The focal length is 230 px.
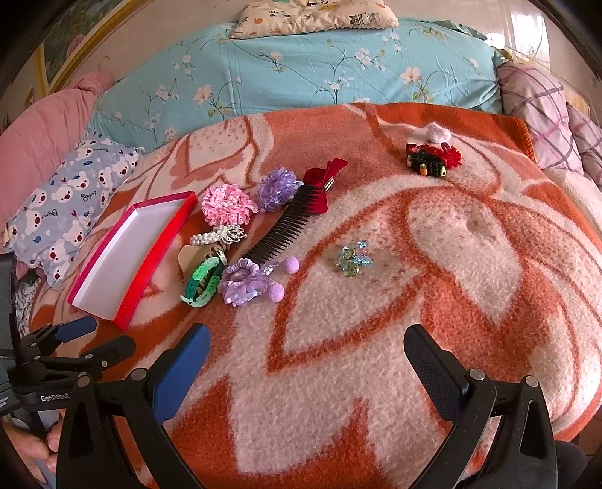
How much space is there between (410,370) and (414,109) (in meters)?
0.599

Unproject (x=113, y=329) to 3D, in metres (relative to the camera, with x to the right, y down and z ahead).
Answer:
(-0.282, 0.104, 0.241)

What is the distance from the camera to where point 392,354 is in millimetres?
153

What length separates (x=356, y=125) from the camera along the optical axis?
47.3 cm

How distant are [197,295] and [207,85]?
1.915 ft

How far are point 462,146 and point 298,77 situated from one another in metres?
0.432

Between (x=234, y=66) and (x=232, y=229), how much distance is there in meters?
0.487

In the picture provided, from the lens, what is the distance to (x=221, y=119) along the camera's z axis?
1.815ft

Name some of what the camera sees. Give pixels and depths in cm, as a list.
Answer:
- red-and-black clip (433,160): 30.4 cm
- red bow (325,176): 33.1 cm

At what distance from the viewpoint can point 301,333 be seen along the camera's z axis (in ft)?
0.601

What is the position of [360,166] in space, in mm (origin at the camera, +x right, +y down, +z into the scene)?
(91, -153, 357)

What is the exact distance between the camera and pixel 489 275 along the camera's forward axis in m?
0.169

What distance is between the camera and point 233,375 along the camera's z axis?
0.167 meters

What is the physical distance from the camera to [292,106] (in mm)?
522

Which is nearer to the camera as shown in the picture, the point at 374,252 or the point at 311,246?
the point at 374,252

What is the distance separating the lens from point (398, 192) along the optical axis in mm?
293

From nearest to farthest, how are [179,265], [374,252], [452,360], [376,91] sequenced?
1. [452,360]
2. [374,252]
3. [179,265]
4. [376,91]
